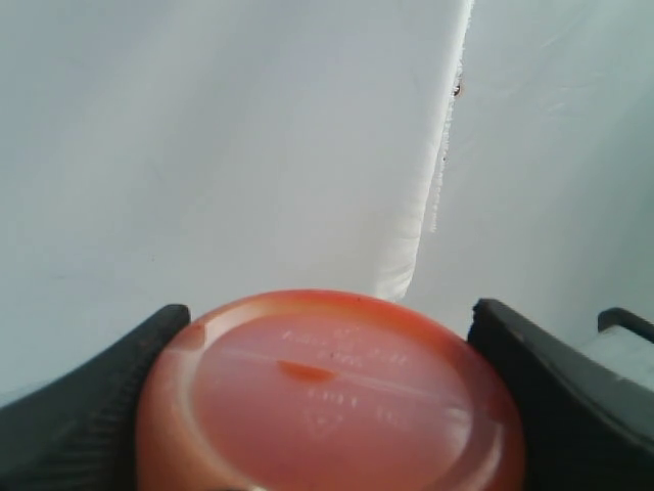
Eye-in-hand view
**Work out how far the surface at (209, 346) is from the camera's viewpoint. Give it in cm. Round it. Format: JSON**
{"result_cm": 10}

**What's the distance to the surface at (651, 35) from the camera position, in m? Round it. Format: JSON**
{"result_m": 0.60}

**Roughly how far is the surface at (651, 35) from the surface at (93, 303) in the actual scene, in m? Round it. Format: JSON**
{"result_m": 0.67}

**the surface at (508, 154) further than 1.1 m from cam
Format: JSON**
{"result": false}

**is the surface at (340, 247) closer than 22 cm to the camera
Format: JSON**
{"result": false}

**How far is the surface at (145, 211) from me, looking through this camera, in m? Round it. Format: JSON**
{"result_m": 0.41}

